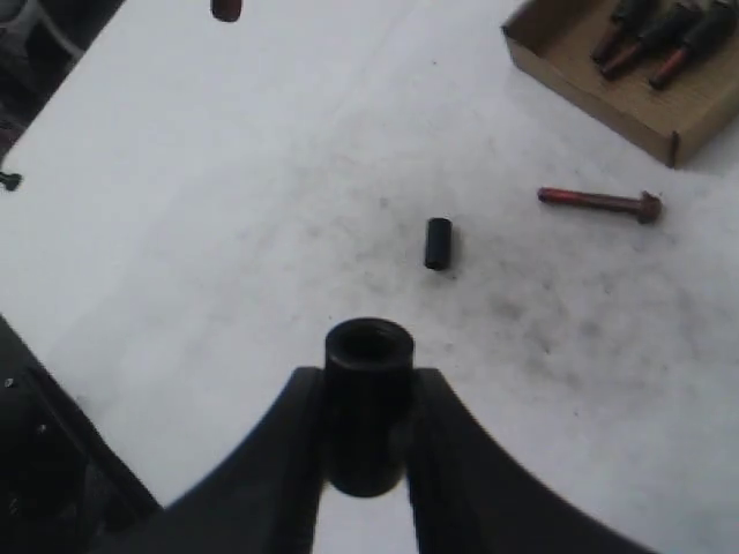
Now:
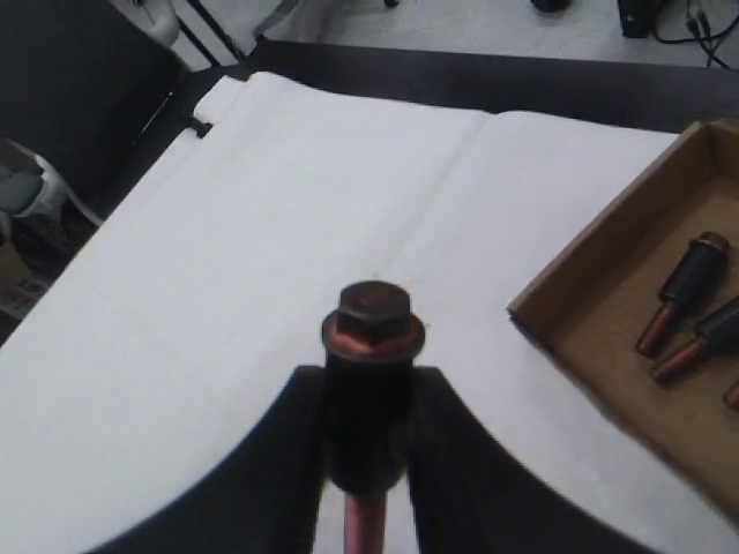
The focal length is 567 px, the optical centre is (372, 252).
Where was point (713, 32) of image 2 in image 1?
out of view
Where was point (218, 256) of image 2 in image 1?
[241, 28]
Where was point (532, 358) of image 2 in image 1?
[514, 75]
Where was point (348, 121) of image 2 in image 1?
out of view
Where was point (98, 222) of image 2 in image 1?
[74, 51]
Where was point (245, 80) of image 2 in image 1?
out of view
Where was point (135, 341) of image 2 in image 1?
[170, 100]
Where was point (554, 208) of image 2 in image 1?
out of view
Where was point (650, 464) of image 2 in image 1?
[593, 130]
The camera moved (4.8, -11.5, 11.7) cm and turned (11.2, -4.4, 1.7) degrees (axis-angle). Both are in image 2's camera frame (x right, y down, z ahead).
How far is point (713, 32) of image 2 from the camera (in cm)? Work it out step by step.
In image 1: out of view, so can't triangulate
Depth ≈ 125.7 cm
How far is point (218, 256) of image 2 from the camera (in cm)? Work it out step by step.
In image 1: (241, 28)
Lens distortion: small
With the camera's turn undone = (241, 28) rotated by (-11.2, 4.4, -1.7) degrees = (287, 154)
Parallax in y = 154 − 256 = -102 px
Pixels from centre = 154 − 252 = -98 px
Depth = (focal length × move down − pixels from centre × move ahead) ÷ parallax = (567 × (-11.5) − (-98) × 11.7) ÷ (-102) = (-6520.5 − (-1146.6)) ÷ (-102) = -5373.9 ÷ (-102) = 52.7 cm
